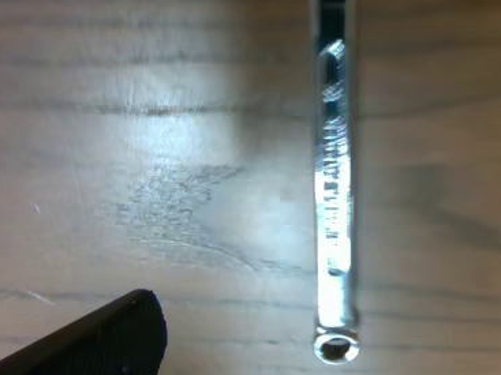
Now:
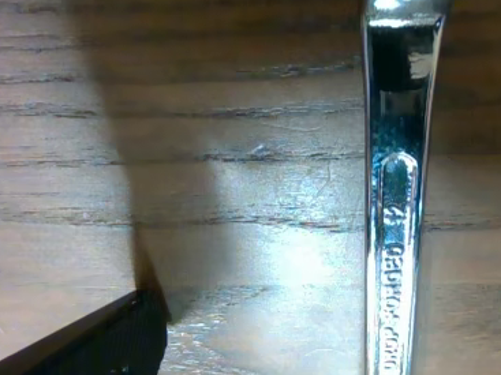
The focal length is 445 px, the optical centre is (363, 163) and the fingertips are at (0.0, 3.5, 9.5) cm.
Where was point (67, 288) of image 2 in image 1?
[95, 169]
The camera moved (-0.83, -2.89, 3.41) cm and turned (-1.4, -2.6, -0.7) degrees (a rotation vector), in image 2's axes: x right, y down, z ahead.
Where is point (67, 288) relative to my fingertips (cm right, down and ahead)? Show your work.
Same point in image 1: (95, 169)
Lens distortion: small
With the camera's turn undone = (95, 169) rotated by (1.4, 2.6, 0.7) degrees = (122, 155)
Shift in y = 155 - 288 = -133 px
Pixels from centre = 155 - 163 = -8 px
Depth = (focal length * move down - pixels from centre * move ahead) / shift = (445 * (-2.89) - (-8) * 3.41) / (-133) = (-1286.05 - (-27.28)) / (-133) = -1258.77 / (-133) = 9.5 cm
Right of the camera = (x - centre x) * depth / focal length = (67 - 363) * 9.5 / 445 = -6.3 cm
Down from the camera = (y - centre y) * depth / focal length = (288 - 163) * 9.5 / 445 = 2.7 cm
From the fingertips = (right, down, depth) - fingertips = (-6.3, 2.7, 9.5) - (0.0, 3.5, 9.5) = (-6.3, -0.8, 0.0) cm
Would closing now pinch that exact spot? no
